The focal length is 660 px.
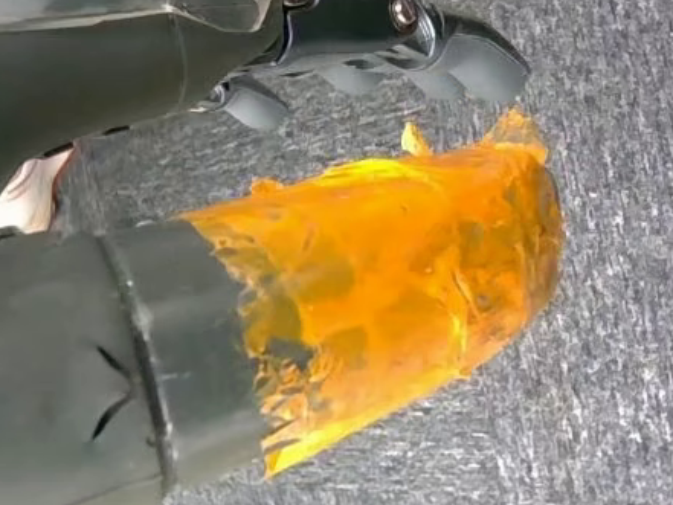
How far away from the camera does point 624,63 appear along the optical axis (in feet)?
1.753

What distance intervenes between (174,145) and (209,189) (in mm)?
75

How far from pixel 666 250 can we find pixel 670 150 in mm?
85

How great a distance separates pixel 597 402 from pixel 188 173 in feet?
1.744

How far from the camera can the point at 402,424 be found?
709mm

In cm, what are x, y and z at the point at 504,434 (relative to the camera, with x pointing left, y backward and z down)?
(-16.5, -64.0, 17.7)

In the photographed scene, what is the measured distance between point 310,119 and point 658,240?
0.373 meters

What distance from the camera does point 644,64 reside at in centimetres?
52.6

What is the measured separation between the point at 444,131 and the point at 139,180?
1.404 ft

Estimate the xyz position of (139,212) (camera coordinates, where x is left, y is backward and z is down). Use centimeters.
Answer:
(25.4, -87.6, -5.3)

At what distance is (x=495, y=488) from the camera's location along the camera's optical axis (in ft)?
2.139

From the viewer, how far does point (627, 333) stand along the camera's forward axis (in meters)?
0.564

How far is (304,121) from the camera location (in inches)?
28.31

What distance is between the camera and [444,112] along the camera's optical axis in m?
0.630

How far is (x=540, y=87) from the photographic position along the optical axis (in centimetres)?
57.6

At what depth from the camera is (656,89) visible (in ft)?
1.718

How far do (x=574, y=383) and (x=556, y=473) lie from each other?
90mm

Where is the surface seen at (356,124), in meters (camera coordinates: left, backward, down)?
(-0.022, -0.685, -0.134)
